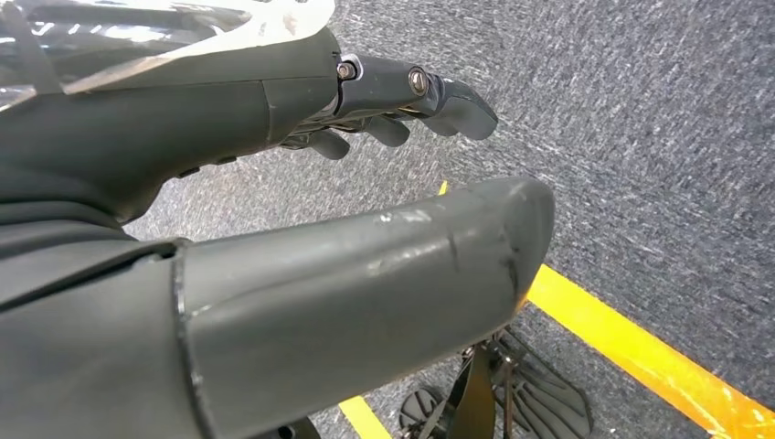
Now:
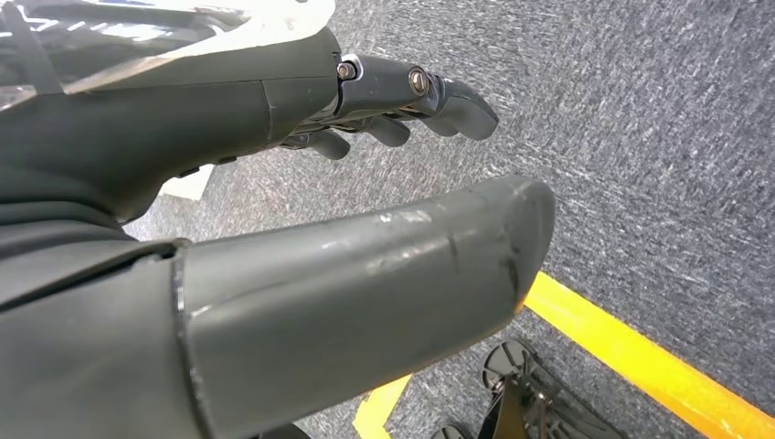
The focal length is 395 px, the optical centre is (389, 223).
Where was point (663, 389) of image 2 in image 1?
[619, 350]
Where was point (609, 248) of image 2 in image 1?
[575, 220]
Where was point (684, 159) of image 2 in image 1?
[647, 136]
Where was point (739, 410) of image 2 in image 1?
[682, 366]
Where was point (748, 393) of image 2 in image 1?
[691, 352]
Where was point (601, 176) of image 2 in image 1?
[570, 150]
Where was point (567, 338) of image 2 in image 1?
[533, 306]
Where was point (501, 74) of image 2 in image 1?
[476, 46]
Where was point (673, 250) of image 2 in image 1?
[633, 222]
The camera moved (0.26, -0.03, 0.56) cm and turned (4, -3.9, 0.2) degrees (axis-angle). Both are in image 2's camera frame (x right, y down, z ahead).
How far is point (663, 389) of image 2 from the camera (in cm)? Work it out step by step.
In image 1: (619, 350)
Lens distortion: small
With the camera's turn undone = (619, 350) rotated by (-4, 3.9, -0.2) degrees = (664, 387)
Shift in y = 387 − 389 = -2 px, too small to triangulate
Depth ≈ 43.4 cm
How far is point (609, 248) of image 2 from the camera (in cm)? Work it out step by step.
In image 1: (575, 220)
Lens distortion: small
With the camera's turn undone = (575, 220) rotated by (-4, 3.9, -0.2) degrees = (609, 247)
Shift in y = 247 − 248 = -1 px, too small to triangulate
Depth ≈ 49.7 cm
